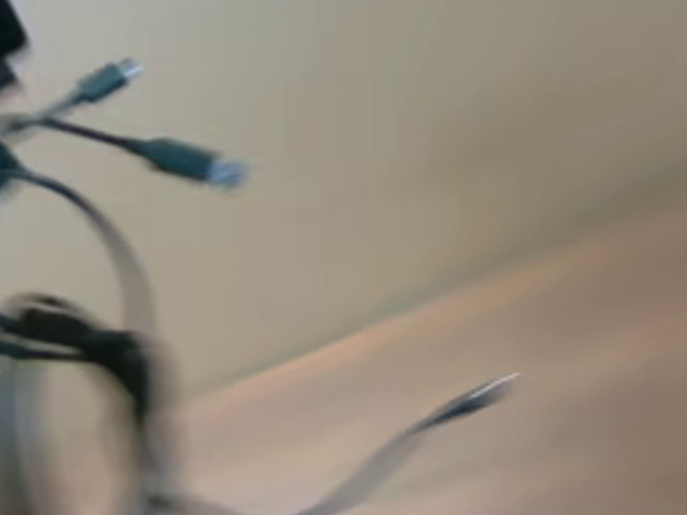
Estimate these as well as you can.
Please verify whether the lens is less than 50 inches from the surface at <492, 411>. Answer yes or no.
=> Yes
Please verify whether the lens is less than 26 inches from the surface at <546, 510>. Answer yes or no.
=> Yes
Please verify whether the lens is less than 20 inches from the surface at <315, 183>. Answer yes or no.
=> No
